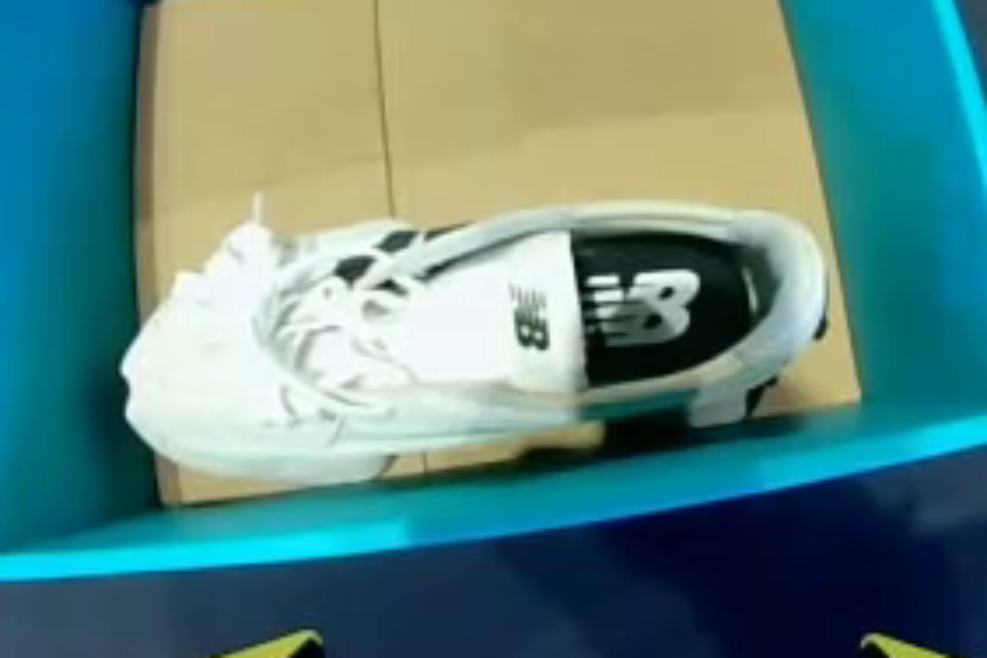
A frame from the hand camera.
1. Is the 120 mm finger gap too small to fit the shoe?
no
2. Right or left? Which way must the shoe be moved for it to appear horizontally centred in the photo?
right
